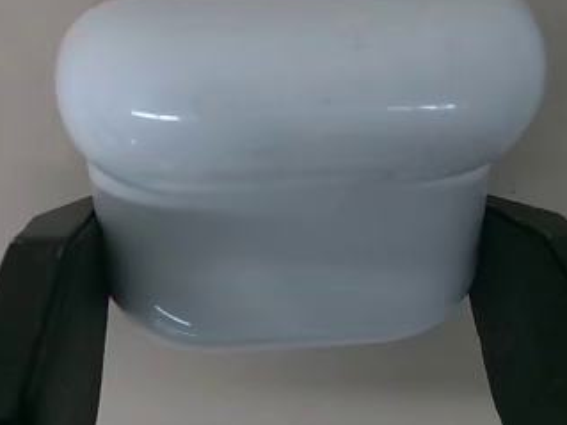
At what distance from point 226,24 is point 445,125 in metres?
0.025

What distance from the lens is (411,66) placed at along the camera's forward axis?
7.1 centimetres

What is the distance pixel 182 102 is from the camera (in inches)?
2.76

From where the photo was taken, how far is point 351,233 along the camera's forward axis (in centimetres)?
8.4

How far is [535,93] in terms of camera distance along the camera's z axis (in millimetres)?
76

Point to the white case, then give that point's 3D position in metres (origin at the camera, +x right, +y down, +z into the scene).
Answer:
[295, 180], at (0.001, -0.004, 0.078)

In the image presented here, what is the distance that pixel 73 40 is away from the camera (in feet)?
0.238

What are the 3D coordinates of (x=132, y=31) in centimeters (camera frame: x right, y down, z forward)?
(-1.6, -1.9, 7.1)

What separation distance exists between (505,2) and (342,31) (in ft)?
0.058

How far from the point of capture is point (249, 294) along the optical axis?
3.41 inches

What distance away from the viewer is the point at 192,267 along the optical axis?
0.276 ft

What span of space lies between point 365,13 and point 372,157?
0.015 metres

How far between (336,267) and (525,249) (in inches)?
0.85

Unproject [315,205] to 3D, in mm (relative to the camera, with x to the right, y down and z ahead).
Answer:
(4, -1, 81)

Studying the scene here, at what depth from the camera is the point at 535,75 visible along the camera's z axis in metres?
0.075
